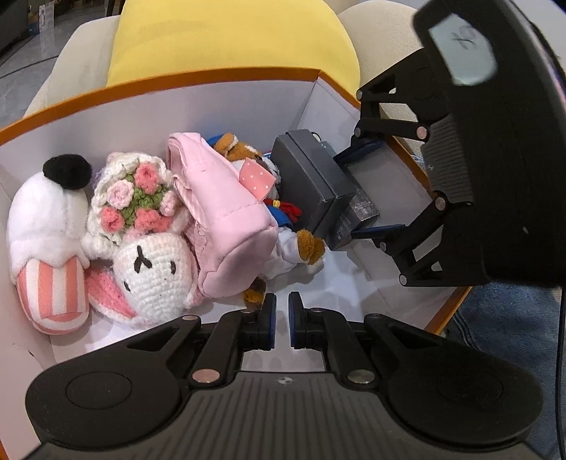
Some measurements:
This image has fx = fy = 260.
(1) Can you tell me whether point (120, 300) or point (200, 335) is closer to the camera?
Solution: point (200, 335)
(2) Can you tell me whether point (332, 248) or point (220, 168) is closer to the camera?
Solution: point (220, 168)
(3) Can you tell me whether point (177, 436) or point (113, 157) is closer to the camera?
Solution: point (177, 436)
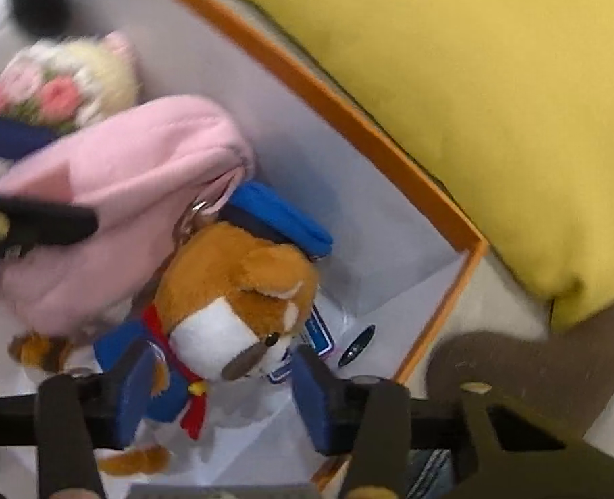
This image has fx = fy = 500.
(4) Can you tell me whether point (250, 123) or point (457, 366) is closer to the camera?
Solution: point (250, 123)
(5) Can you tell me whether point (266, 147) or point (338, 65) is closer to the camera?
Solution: point (266, 147)
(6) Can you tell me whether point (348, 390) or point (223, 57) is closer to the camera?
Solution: point (348, 390)
